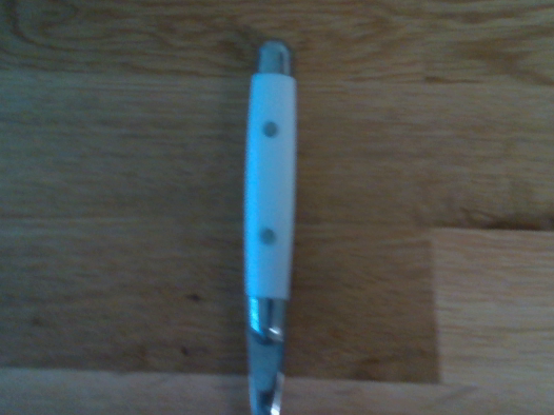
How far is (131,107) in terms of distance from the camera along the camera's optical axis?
227 mm

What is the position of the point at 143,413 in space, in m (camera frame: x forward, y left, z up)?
(0.211, 0.044, -0.068)

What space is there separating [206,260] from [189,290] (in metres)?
0.012

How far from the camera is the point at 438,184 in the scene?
0.221m

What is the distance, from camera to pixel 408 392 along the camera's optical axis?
0.211 meters

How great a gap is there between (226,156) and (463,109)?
84 mm

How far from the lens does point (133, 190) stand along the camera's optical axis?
222mm

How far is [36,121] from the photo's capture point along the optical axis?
8.91 inches

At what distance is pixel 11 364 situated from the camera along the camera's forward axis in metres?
0.214

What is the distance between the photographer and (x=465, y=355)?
212 millimetres

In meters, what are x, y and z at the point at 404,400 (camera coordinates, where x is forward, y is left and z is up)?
(0.211, -0.041, -0.063)

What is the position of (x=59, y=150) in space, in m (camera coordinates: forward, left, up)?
(0.225, 0.077, 0.020)

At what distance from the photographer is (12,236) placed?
0.723 feet

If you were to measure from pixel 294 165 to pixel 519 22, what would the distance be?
9.5cm

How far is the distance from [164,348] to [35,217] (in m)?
0.064

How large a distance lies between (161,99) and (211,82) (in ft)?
0.061

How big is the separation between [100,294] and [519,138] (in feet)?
0.501

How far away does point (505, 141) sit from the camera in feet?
0.730
